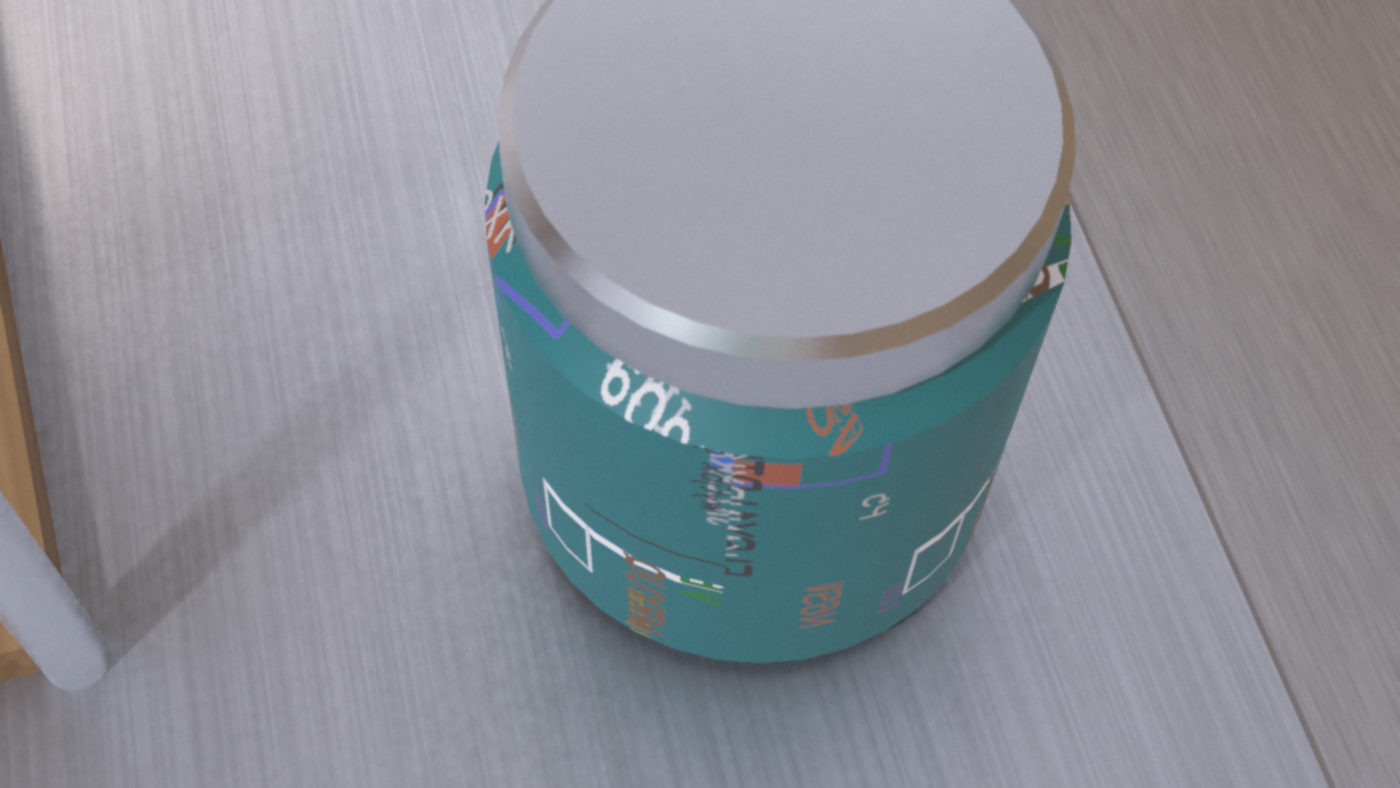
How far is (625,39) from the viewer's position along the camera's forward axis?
22.4 centimetres

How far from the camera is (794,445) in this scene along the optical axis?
0.216 meters

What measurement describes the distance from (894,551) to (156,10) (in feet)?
0.643

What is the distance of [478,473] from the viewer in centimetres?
29.8

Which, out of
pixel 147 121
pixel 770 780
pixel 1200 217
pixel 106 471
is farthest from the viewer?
pixel 1200 217

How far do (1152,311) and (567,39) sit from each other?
4.022 feet

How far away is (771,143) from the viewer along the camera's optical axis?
0.216 metres

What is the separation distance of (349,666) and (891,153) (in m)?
0.126

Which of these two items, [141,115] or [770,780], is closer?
[770,780]

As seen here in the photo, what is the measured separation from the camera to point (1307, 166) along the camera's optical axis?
146.7 cm

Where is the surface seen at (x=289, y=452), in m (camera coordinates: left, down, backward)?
(0.070, 0.010, -0.299)

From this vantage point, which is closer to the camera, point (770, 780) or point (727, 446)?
point (727, 446)

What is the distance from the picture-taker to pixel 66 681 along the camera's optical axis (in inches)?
10.77

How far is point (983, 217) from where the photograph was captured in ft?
0.692

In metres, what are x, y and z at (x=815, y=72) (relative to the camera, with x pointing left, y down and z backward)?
(-0.015, -0.041, -0.222)

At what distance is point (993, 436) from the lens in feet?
0.789

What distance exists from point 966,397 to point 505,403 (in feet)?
0.356
